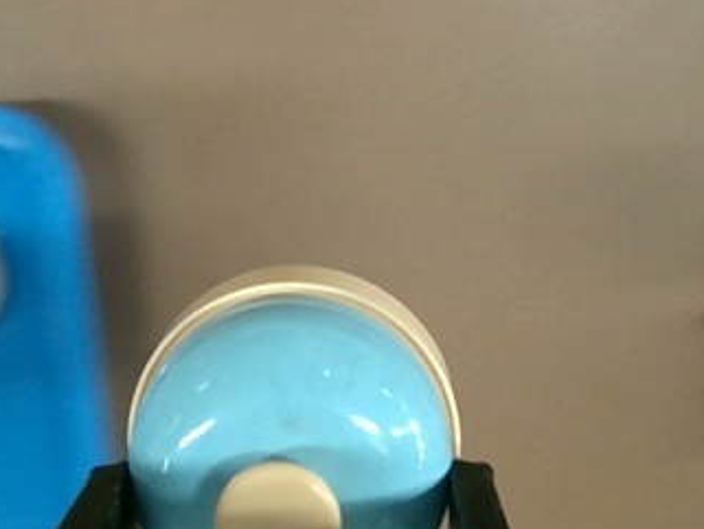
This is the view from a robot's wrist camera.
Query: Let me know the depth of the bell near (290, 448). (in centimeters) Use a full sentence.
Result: The estimated depth of the bell near (290, 448) from the camera is 14.3 cm.
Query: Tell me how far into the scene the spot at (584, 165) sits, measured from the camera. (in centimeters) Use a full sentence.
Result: Looking through the camera, the spot at (584, 165) is about 38.4 cm away.
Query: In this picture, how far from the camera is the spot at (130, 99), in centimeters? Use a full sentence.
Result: In camera coordinates, the spot at (130, 99) has a depth of 36.9 cm.
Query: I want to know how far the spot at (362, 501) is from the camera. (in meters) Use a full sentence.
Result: From where the picture was taken, the spot at (362, 501) is about 0.145 m away.
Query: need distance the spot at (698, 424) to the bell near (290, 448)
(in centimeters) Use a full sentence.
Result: The direct distance between the spot at (698, 424) and the bell near (290, 448) works out to 33.3 cm.
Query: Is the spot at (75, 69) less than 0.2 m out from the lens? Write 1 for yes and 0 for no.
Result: 0
